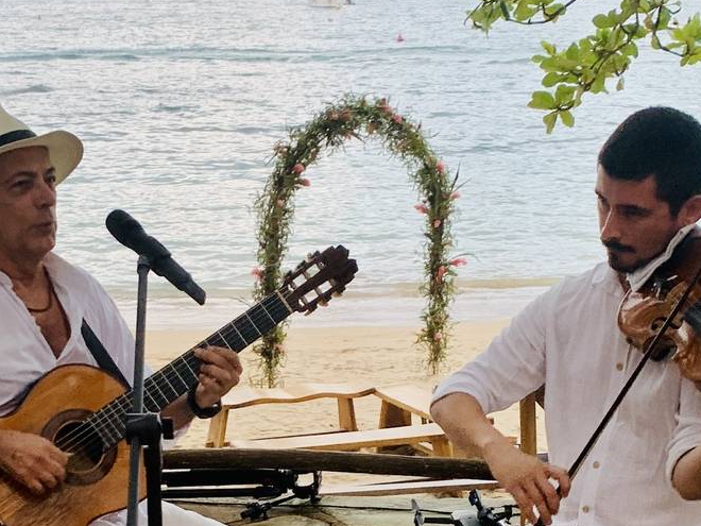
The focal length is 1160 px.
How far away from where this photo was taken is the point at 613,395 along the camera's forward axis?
2710 mm

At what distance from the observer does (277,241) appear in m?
9.32

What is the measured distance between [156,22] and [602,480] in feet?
197

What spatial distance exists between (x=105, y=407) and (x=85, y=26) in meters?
57.8

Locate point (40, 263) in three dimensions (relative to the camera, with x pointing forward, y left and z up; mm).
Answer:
(3255, 870, 0)

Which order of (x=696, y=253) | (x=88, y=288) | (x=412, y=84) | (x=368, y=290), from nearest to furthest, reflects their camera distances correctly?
(x=696, y=253) < (x=88, y=288) < (x=368, y=290) < (x=412, y=84)

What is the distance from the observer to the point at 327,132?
925 centimetres

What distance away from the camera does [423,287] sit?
1040cm

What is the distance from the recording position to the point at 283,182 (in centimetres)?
938

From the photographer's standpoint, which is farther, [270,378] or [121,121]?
[121,121]

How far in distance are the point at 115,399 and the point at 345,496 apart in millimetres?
2453

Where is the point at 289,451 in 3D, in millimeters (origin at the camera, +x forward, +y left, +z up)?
(4434, 233, -718)

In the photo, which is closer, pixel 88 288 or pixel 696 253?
pixel 696 253

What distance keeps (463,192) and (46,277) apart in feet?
66.3

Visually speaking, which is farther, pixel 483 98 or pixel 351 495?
pixel 483 98

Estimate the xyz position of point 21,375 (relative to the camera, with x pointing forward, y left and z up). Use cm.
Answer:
(304, 86, -30)

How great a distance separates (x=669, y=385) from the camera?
263 cm

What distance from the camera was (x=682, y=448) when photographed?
248 cm

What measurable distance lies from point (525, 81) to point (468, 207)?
19712 millimetres

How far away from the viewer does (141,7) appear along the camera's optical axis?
2752 inches

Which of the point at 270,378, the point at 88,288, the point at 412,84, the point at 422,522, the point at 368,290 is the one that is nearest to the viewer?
the point at 88,288

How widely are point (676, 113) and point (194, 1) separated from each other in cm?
7627

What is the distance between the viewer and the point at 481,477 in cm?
429
